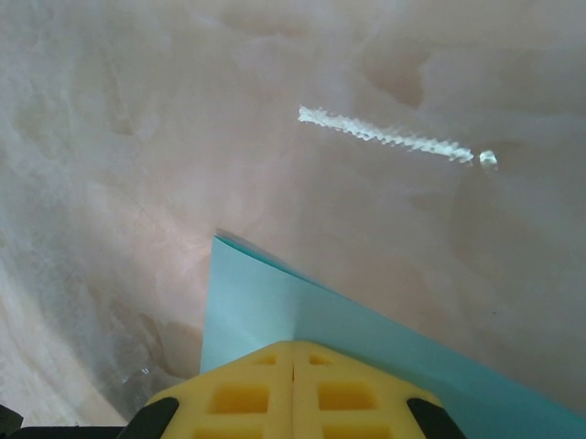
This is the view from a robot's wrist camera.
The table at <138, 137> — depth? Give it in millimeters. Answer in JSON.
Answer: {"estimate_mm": 109}
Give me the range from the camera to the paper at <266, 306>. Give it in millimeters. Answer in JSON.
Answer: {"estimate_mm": 96}
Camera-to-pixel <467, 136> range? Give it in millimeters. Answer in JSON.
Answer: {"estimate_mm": 61}
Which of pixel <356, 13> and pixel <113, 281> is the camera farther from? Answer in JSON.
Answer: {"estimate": "pixel <113, 281>"}
